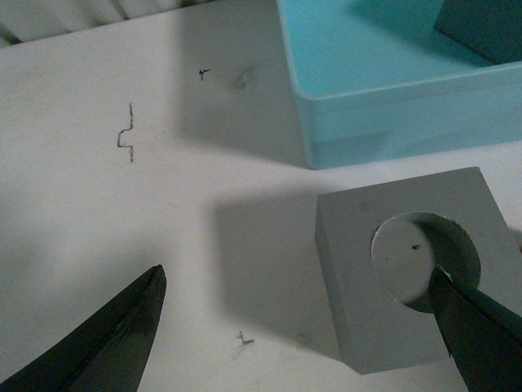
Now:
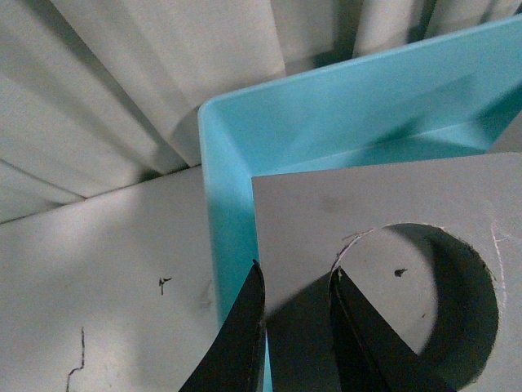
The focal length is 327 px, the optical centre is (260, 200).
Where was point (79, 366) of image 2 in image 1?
[128, 127]
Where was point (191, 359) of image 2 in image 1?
[226, 120]
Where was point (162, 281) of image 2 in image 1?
[202, 71]
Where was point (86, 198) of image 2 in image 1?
[128, 18]
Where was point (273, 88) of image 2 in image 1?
out of view
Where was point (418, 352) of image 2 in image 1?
on the gripper
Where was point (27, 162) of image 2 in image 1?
out of view
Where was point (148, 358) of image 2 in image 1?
[188, 121]
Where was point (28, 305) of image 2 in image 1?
[80, 92]
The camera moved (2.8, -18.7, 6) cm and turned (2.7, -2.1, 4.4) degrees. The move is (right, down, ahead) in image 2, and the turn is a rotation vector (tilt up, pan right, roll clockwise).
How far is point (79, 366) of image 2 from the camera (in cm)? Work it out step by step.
In image 1: (128, 127)
Lens distortion: small
With the camera's turn undone = (128, 127) rotated by (-2.7, 2.1, -4.4) degrees = (138, 154)
Shift in y = 154 − 366 = -212 px
Pixels from centre = 154 − 200 = -46 px
Depth = (focal length × move down − pixels from centre × move ahead) / shift = (327 × (-18.7) − (-46) × 6) / (-212) = (-6114.9 − (-276)) / (-212) = -5838.9 / (-212) = 27.5 cm
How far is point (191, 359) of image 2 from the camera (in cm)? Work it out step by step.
In image 1: (226, 120)
Lens distortion: small
With the camera's turn undone = (226, 120) rotated by (-2.7, 2.1, -4.4) degrees = (233, 139)
Shift in y = 139 − 359 = -220 px
Pixels from centre = 139 − 200 = -61 px
Depth = (focal length × move down − pixels from centre × move ahead) / shift = (327 × (-18.7) − (-61) × 6) / (-220) = (-6114.9 − (-366)) / (-220) = -5748.9 / (-220) = 26.1 cm
